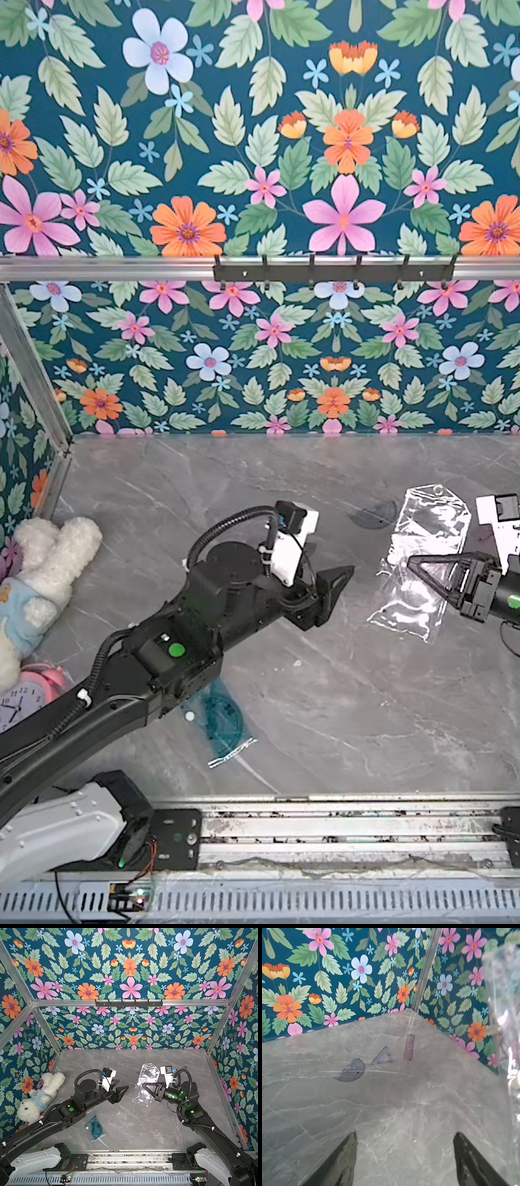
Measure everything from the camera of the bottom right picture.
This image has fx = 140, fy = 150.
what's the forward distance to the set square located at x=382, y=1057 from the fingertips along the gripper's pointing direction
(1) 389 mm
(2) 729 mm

(1) 389 mm

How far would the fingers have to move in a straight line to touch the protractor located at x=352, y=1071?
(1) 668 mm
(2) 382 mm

(2) 382 mm

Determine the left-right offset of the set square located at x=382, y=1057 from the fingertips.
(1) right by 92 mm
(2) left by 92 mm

(2) left by 92 mm

